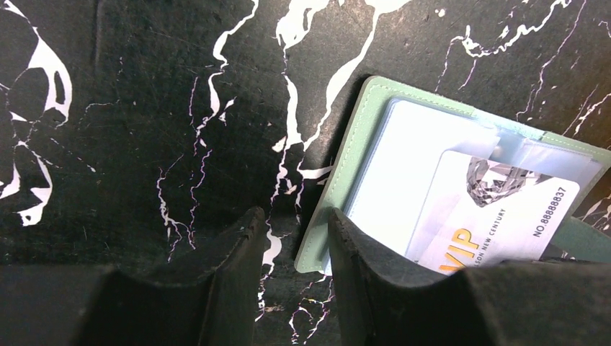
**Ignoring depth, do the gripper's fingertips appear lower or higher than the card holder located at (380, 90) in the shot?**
Lower.

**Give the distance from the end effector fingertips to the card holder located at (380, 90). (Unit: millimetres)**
67 millimetres.

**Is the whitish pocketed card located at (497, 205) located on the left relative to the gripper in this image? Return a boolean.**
False

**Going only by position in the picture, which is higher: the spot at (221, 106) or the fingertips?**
The spot at (221, 106).

